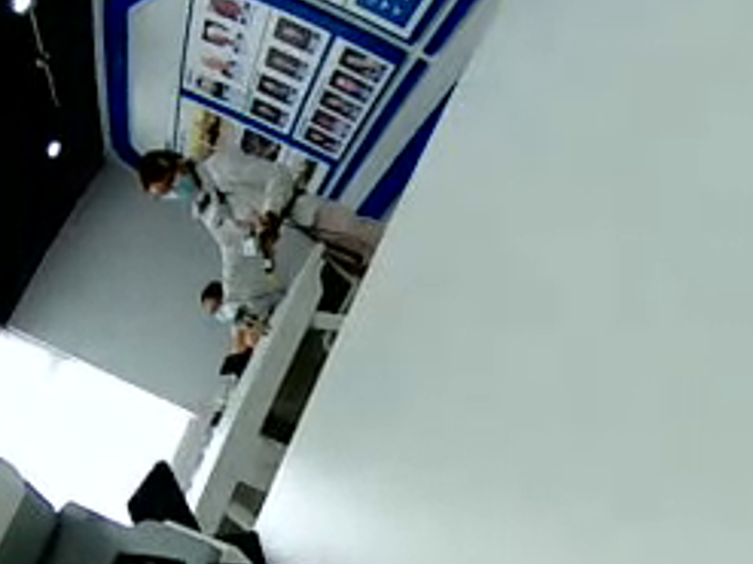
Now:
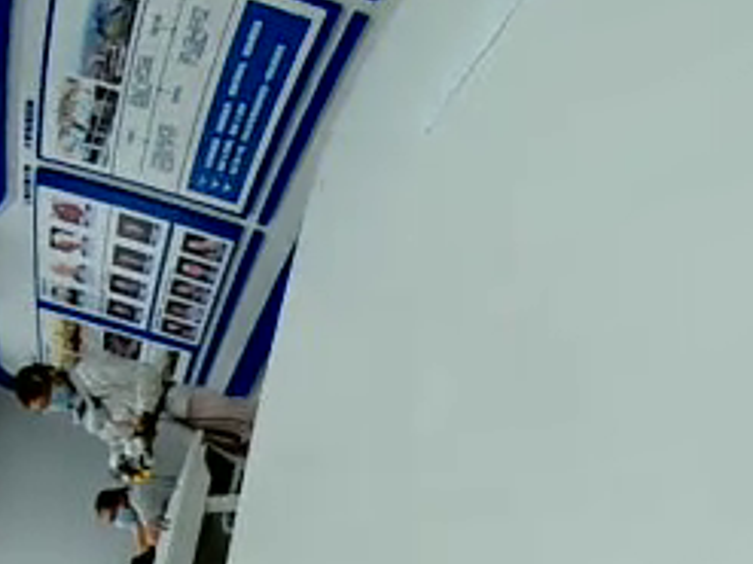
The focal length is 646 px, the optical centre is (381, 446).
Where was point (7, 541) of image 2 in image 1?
[107, 317]
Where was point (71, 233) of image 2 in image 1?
[226, 28]
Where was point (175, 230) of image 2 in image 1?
[335, 42]
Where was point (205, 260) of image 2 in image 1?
[362, 78]
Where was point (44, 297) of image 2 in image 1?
[188, 86]
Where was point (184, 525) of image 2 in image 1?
[285, 334]
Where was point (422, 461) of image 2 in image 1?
[556, 361]
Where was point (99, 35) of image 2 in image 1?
out of view
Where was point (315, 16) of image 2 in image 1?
out of view
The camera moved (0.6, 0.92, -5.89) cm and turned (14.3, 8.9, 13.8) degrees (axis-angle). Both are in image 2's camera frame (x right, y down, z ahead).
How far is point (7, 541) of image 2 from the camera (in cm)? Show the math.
Match in image 1: (107, 317)
Lens distortion: too large to triangulate
Estimated depth ≈ 369.5 cm
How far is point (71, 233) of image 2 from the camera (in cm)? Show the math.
Match in image 1: (226, 28)
Lens distortion: too large to triangulate
Estimated depth ≈ 282.4 cm
